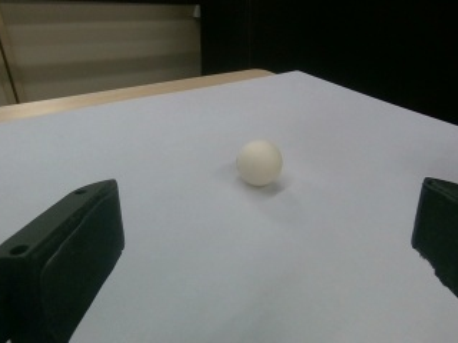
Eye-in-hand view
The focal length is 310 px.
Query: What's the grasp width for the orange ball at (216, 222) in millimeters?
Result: This photo doesn't show any orange ball.
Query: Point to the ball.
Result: (259, 163)
